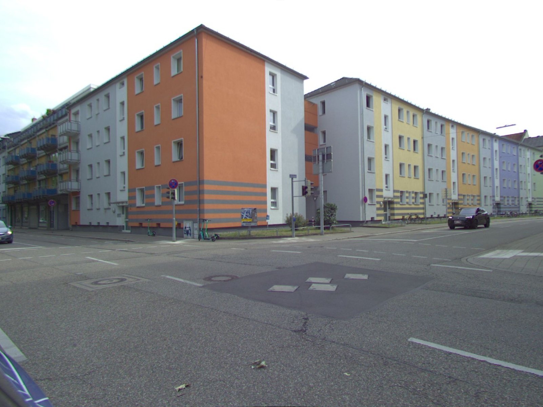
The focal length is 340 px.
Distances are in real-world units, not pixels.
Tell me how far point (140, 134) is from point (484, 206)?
46.4 metres

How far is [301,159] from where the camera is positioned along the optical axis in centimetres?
2723

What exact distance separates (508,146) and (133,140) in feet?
187

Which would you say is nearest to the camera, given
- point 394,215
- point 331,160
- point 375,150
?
point 331,160

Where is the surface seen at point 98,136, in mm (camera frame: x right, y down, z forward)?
(-15577, -5864, 31083)

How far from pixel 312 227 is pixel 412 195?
13460 millimetres

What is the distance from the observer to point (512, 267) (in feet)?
29.9

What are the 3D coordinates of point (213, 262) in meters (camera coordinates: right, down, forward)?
(-1.91, 1.90, 11.34)

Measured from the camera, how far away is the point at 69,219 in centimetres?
3510

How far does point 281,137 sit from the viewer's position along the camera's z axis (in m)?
25.5

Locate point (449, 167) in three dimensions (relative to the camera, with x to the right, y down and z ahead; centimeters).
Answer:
(2197, -438, 4115)

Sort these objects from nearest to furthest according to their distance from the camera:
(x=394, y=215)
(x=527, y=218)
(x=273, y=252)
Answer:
1. (x=273, y=252)
2. (x=394, y=215)
3. (x=527, y=218)

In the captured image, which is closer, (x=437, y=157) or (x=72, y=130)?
(x=72, y=130)

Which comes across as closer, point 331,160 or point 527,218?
point 331,160

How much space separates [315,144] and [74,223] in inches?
978

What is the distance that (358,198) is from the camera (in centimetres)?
2850

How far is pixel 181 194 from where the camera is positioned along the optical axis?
74.8 feet

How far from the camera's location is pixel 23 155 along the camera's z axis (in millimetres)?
44282

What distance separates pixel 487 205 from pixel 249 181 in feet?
139

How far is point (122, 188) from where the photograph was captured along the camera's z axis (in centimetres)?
2787

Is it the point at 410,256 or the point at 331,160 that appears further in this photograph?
the point at 331,160

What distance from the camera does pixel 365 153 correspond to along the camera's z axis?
96.1 feet

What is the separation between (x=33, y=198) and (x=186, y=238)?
29.2 meters
